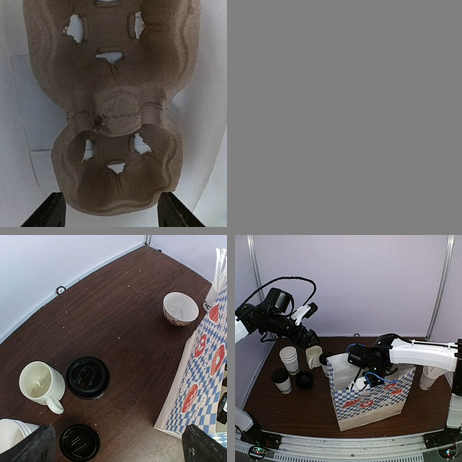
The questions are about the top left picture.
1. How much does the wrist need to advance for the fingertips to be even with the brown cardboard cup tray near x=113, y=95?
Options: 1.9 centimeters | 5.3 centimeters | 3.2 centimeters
5.3 centimeters
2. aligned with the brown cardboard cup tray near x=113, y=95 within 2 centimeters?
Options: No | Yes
No
